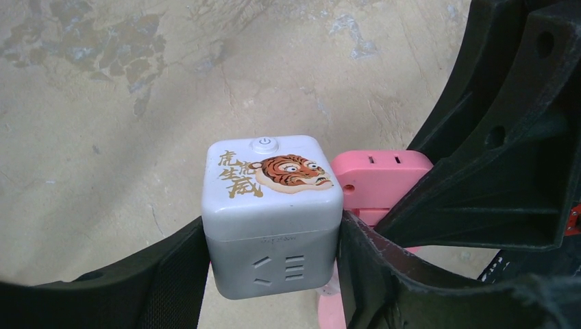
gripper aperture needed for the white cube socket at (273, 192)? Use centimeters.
approx. 5.3 centimeters

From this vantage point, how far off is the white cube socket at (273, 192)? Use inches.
approx. 4.4 inches

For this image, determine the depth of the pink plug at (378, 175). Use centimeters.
approx. 13.7 centimeters

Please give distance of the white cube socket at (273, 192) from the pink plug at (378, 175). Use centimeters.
approx. 5.3 centimeters

